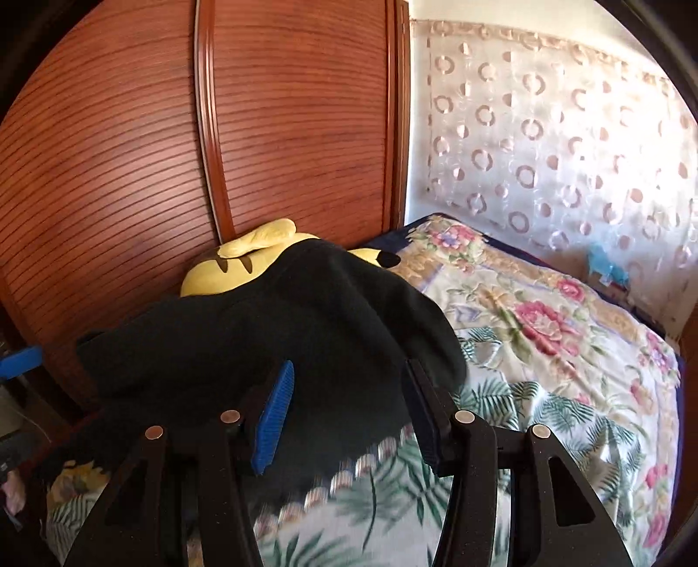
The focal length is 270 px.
Between the point at 134,126 and the point at 484,96, the one more in the foreground is the point at 134,126.
The straight-line distance between the point at 363,222 and the point at 255,186 is 503mm.
The 3D distance between the point at 351,493 and the point at 429,89 comes to 1763mm.
Taking depth into account, the point at 484,96 and the point at 207,172 are 1406mm apart.
In terms of distance to the camera, between the point at 351,493 and the point at 255,186 the larger belongs to the point at 255,186.
In camera coordinates, the point at 363,222 has a depth of 1047mm.
Comparing the point at 207,172 with the point at 429,89, the nearer to the camera is the point at 207,172.
